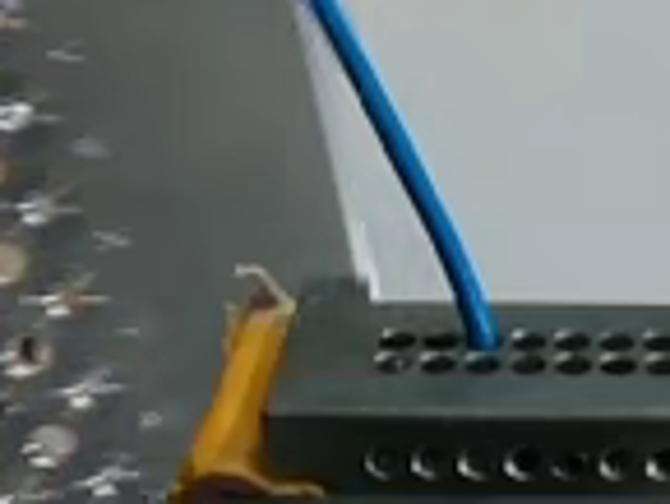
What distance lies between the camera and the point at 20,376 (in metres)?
0.31

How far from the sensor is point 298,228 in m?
0.31

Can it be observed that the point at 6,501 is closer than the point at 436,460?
No

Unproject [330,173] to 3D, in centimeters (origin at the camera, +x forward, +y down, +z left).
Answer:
(30.7, -1.7, 0.1)

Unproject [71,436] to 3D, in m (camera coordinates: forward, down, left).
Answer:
(0.310, 0.040, 0.056)

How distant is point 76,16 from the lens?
0.993 ft

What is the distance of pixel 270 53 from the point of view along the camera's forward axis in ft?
1.00

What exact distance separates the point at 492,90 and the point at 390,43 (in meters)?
0.03

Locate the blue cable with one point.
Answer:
(335, 30)

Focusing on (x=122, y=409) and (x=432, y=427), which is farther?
(x=122, y=409)

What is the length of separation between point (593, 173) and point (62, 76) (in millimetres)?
119

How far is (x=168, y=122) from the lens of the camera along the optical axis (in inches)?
12.02

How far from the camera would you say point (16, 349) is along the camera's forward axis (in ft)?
1.01

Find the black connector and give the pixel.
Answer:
(519, 386)

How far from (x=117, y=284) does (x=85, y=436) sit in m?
0.03

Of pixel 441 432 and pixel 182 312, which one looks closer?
pixel 441 432

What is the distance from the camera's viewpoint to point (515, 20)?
31.5cm

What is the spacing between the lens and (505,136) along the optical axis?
317mm

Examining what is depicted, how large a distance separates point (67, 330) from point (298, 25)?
0.08 m
